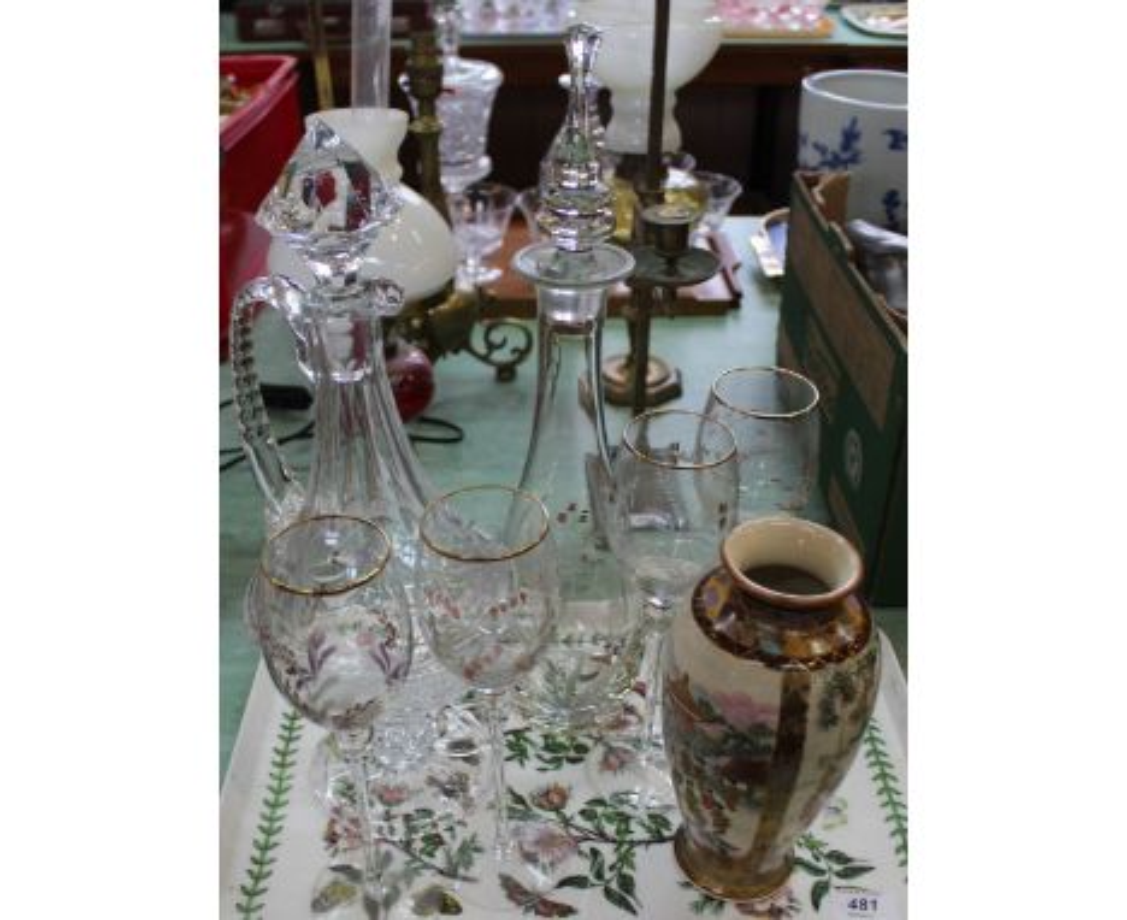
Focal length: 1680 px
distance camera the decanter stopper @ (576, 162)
79.2 centimetres.

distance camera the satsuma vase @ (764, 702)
68.8 centimetres.

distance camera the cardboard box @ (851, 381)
101.5 centimetres.

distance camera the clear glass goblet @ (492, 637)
74.7 centimetres.

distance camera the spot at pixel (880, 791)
83.5 centimetres.

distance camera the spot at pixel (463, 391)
119.5 centimetres.

